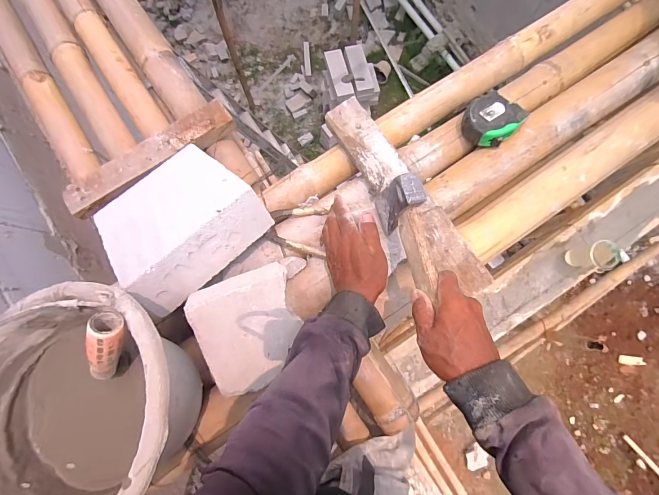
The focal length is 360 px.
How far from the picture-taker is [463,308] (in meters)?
0.354

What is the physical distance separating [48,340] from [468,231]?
58.2 centimetres

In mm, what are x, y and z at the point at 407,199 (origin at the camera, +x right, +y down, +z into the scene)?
(84, -52, 387)

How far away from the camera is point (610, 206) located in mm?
1268

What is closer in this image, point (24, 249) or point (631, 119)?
point (631, 119)

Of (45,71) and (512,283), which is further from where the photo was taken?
(512,283)

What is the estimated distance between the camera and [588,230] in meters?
1.264

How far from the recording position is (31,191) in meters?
0.786

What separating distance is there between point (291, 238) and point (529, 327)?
2.183m

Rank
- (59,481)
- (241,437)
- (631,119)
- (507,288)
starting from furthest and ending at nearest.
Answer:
1. (507,288)
2. (631,119)
3. (59,481)
4. (241,437)

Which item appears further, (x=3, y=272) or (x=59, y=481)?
(x=3, y=272)

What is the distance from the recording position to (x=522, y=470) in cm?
28.9

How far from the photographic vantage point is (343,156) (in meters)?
0.572

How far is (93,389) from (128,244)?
0.187 metres

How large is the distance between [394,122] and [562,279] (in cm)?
101.2

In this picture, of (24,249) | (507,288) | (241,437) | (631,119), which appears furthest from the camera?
(507,288)

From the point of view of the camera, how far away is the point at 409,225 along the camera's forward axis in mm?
403

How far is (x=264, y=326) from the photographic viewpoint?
0.434 meters

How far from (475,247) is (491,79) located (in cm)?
29.1

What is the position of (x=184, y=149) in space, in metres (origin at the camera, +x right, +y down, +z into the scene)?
(-0.243, -0.163, 0.599)

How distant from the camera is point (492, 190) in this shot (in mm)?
573

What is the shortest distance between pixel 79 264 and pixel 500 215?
853 millimetres

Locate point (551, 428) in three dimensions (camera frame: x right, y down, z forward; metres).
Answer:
(0.180, 0.147, 0.291)
